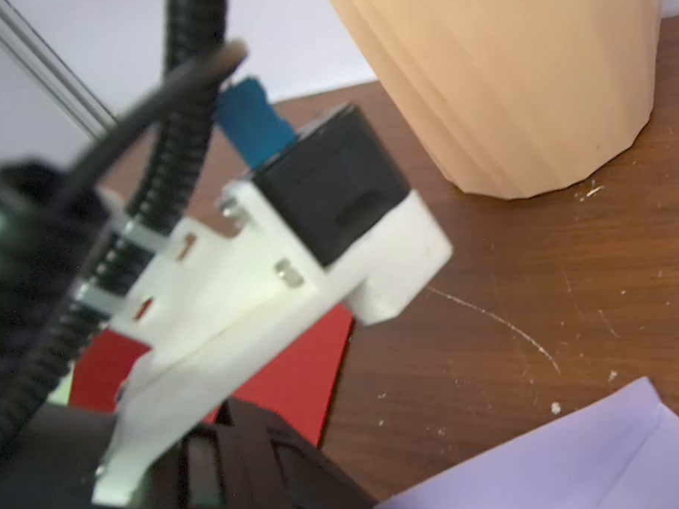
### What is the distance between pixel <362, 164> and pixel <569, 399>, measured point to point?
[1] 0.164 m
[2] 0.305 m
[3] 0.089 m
1

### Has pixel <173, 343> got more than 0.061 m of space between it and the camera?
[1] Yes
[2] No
1

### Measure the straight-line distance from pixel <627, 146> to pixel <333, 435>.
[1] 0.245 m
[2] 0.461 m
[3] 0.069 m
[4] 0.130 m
1

